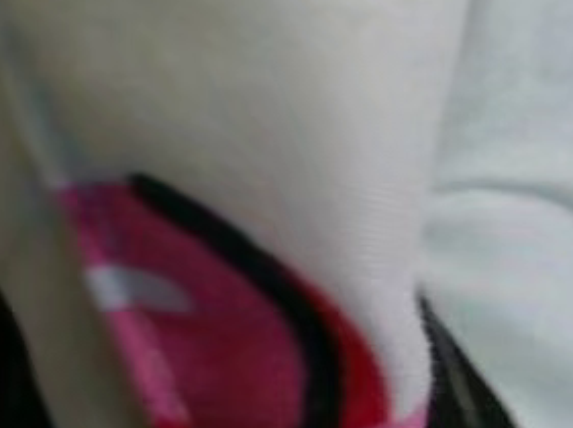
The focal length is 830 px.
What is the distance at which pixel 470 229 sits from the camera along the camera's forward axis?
111 mm

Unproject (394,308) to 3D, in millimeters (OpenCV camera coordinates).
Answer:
(8, 7, 65)

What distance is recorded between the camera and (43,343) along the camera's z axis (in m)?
0.07

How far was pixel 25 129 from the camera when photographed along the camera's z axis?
0.06 metres

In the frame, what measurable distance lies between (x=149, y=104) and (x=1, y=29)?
0.01 m

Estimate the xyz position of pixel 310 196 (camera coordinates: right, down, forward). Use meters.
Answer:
(0.002, -0.001, 0.061)

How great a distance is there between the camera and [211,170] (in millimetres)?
60

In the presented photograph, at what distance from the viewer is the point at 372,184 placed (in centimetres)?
6.3

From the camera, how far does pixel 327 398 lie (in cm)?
6.4

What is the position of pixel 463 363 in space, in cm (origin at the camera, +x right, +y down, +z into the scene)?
(1.5, 1.3, 7.8)

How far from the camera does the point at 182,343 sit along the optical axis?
0.06m

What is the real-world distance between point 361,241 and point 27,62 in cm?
2.8

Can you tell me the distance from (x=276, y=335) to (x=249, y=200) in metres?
0.01

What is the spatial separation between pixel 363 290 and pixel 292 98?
0.01 metres

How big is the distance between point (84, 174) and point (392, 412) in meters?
0.03

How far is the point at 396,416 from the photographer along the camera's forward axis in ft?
0.21

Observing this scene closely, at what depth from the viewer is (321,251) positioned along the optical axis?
0.204 feet

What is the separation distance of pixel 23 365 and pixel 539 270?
76 millimetres
